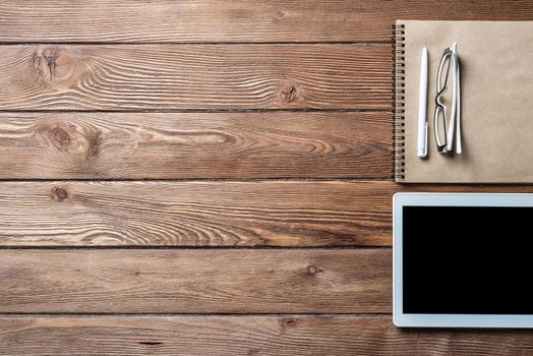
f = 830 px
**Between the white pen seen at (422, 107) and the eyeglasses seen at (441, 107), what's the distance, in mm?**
24 millimetres

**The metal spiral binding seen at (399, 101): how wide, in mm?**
10 millimetres

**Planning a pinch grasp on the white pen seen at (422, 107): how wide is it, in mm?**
10 millimetres

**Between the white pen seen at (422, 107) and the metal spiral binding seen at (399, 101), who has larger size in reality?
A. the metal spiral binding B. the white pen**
A.

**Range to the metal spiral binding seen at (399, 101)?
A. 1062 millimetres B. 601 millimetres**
A.

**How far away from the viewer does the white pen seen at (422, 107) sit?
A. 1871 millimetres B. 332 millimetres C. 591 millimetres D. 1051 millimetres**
D.

